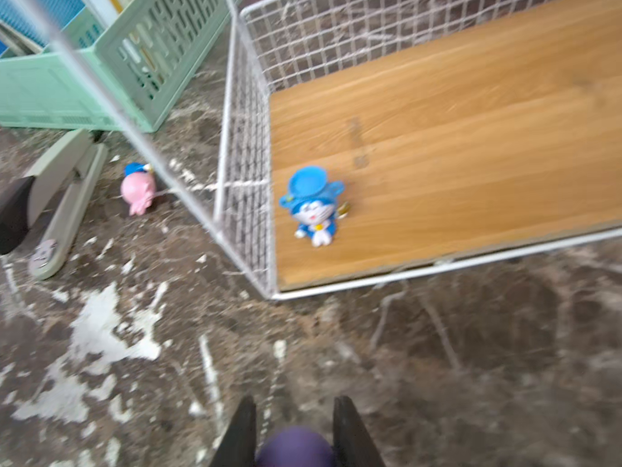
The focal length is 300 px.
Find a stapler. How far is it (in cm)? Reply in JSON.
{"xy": [74, 159], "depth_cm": 31.2}
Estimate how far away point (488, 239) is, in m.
0.175
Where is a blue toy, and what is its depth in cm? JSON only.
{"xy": [310, 199], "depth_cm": 17.0}
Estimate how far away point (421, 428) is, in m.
0.153
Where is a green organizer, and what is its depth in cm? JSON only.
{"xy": [147, 55], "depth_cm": 32.2}
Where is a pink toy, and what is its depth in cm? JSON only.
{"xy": [138, 184], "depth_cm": 26.9}
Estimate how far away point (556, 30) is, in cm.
23.2
